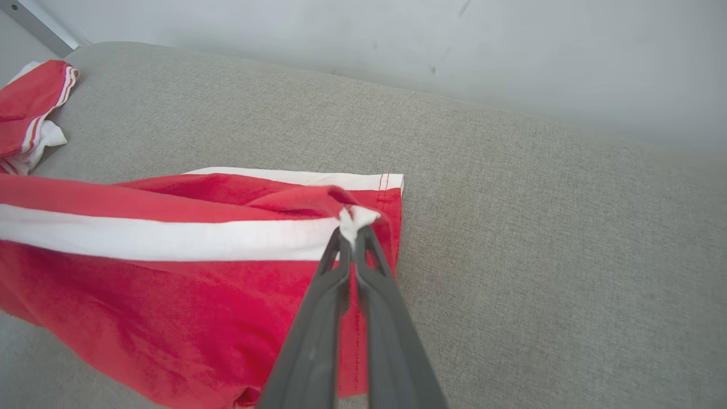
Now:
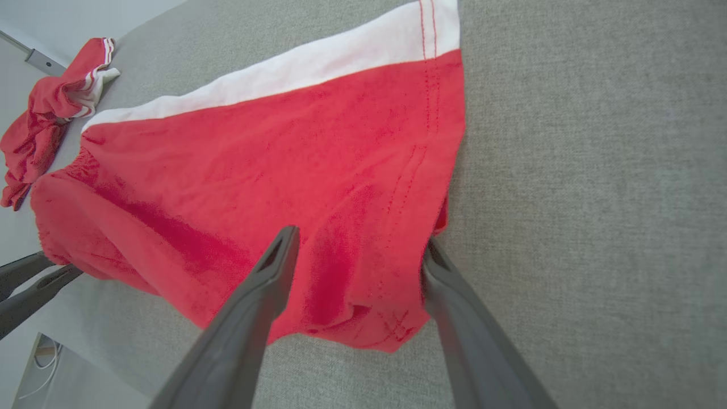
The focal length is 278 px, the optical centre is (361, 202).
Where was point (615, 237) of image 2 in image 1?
out of view
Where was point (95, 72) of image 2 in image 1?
[41, 125]
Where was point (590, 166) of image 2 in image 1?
out of view
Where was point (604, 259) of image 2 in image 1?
out of view
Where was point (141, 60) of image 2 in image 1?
[93, 141]
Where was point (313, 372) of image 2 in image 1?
out of view
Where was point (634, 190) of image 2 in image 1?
out of view
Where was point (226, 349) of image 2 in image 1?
on the gripper
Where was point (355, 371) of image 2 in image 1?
out of view
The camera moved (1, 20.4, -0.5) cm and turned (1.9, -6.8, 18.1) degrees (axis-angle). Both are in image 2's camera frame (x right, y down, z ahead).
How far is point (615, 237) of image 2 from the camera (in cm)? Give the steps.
Same point in image 1: out of view, so can't triangulate
Depth ≈ 10.1 cm
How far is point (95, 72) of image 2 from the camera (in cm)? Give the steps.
Same point in image 1: (41, 125)
Lens distortion: too large to triangulate
Depth ≈ 34.6 cm
